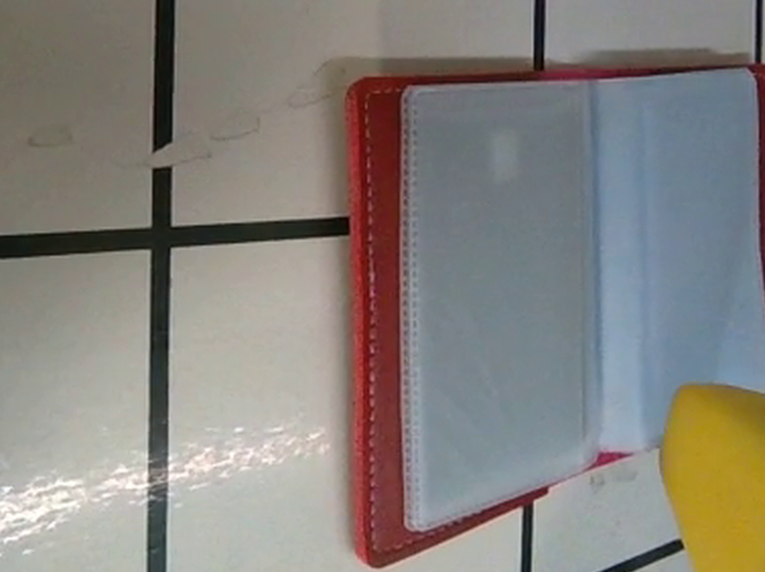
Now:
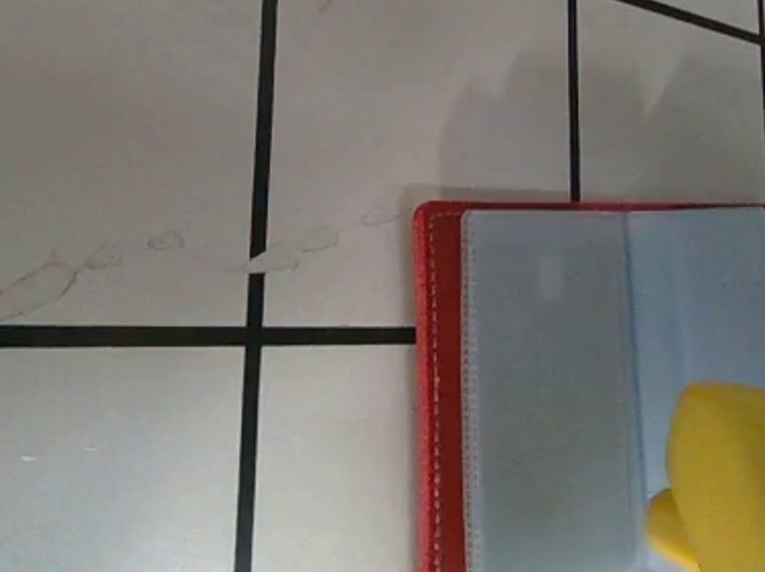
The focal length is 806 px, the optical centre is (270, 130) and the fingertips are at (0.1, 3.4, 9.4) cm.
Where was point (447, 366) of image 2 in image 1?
[384, 259]
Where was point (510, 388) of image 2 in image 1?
[455, 278]
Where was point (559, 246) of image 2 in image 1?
[514, 122]
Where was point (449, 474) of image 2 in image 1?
[386, 371]
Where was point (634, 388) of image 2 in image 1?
[594, 270]
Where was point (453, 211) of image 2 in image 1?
[392, 88]
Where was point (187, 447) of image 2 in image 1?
[87, 361]
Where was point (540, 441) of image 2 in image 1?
[488, 331]
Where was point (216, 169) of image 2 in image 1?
[107, 50]
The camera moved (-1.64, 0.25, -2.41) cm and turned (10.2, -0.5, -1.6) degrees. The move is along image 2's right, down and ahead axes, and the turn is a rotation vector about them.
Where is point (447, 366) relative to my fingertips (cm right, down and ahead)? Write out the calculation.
In image 1: (384, 259)
Lens distortion: small
Without the rotation = (384, 259) rotated by (-10.2, 0.5, 1.6) degrees = (391, 416)
Parallax in x = 391 - 447 = -56 px
Pixels from centre = 391 - 270 = 121 px
Depth = (focal length * move right - pixels from centre * move ahead) / parallax = (806 * (-1.64) - 121 * (-2.41)) / (-56) = (-1321.84 - (-291.61)) / (-56) = -1030.23 / (-56) = 18.4 cm
Right of the camera = (x - centre x) * depth / focal length = (447 - 270) * 18.4 / 806 = 4.0 cm
Down from the camera = (y - centre y) * depth / focal length = (366 - 130) * 18.4 / 806 = 5.4 cm
Offset = (right, down, depth) - fingertips = (4.0, 5.4, 18.4) - (0.1, 3.4, 9.4) = (3.9, 2.0, 9.0) cm
Is that point where the fingertips would close? no
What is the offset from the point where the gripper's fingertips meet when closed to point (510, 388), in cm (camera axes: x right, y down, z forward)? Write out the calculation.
In image 1: (455, 278)
Lens distortion: small
Without the rotation = (455, 278) rotated by (-10.2, 0.5, 1.6) degrees = (466, 439)
Parallax in y = 439 - 388 = 51 px
Pixels from centre = 439 - 130 = 309 px
Depth = (focal length * move down - pixels from centre * move ahead) / parallax = (806 * 0.25 - 309 * (-2.41)) / 51 = (201.5 - (-744.69)) / 51 = 946.19 / 51 = 18.6 cm
Right of the camera = (x - centre x) * depth / focal length = (510 - 270) * 18.6 / 806 = 5.5 cm
Down from the camera = (y - centre y) * depth / focal length = (388 - 130) * 18.6 / 806 = 6.0 cm
Offset = (right, down, depth) - fingertips = (5.5, 6.0, 18.6) - (0.1, 3.4, 9.4) = (5.4, 2.6, 9.2) cm
Is that point where the fingertips would close? no
